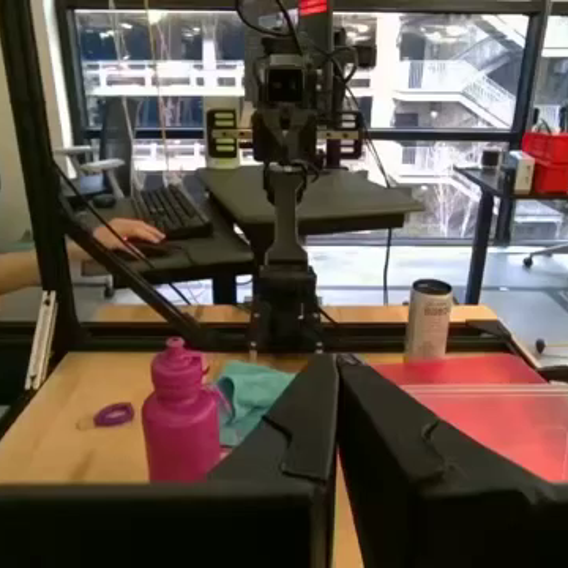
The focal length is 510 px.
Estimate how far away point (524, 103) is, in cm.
357.6
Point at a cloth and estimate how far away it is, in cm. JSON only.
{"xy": [253, 385], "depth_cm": 68.5}
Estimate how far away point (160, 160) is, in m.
3.63
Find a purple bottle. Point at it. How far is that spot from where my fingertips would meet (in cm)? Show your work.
Where the fingertips would meet: pixel (341, 372), depth ≈ 10.9 cm
Purple bottle: pixel (179, 409), depth ≈ 45.2 cm
Forward = object depth - fingertip depth = 45.2 - 10.9 = 34.3 cm
Right of the fingertips ≈ -11.0 cm
Down from the fingertips ≈ 9.1 cm
Distance = sqrt(forward^2 + right^2 + down^2) = sqrt(34.3^2 + (-11.0)^2 + 9.1^2) = 37.2 cm
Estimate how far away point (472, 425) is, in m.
0.50
